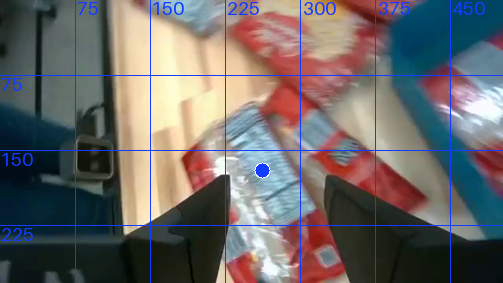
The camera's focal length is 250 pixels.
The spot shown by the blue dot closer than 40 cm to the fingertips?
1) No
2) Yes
2) Yes
